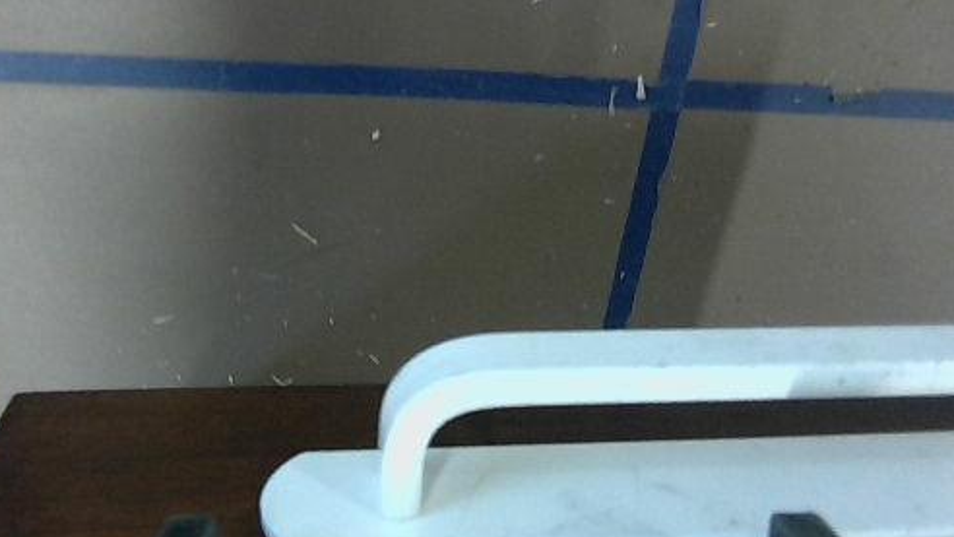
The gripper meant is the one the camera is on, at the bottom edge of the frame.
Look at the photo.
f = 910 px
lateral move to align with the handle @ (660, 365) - Right 2.8 centimeters.
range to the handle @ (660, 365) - 15.6 centimeters.
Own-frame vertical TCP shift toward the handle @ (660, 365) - Up.
